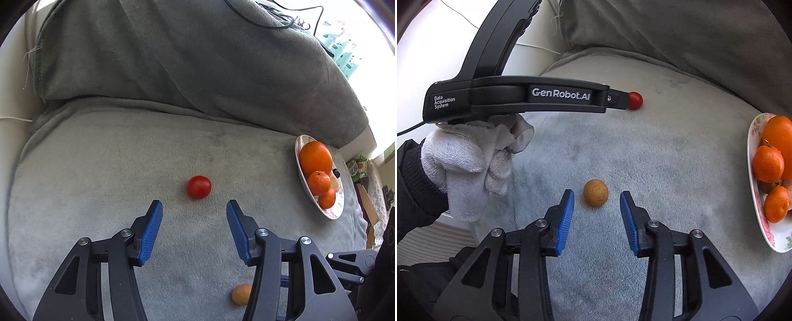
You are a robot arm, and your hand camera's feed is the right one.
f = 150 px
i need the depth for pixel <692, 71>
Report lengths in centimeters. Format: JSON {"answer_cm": 19.2}
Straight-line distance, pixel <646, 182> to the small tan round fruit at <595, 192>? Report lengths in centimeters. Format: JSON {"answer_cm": 5.3}
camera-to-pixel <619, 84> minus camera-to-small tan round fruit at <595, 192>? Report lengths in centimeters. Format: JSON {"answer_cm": 8.5}
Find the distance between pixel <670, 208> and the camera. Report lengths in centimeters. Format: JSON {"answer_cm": 13.0}
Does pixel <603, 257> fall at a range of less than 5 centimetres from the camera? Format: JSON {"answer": false}
